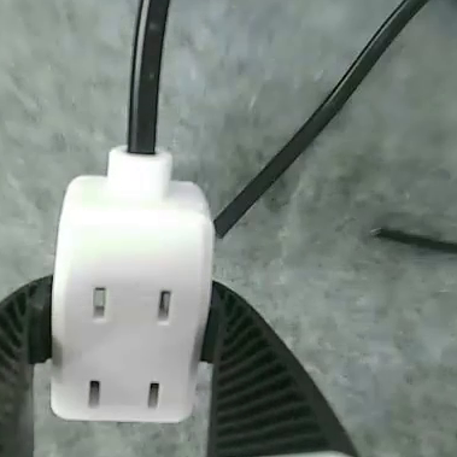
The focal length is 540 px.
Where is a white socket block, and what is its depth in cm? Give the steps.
Pixel: (129, 246)
Opposite edges: (125, 421), (139, 156)
Apparent size = sqrt((139 - 125)**2 + (421 - 156)**2) = 265 px
True size ~ 5.9 cm
Depth = focal length * true size / apparent size = 540 * 5.9 / 265 = 12.0 cm
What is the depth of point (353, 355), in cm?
17.6
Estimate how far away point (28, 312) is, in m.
0.11
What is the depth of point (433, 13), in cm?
16.8
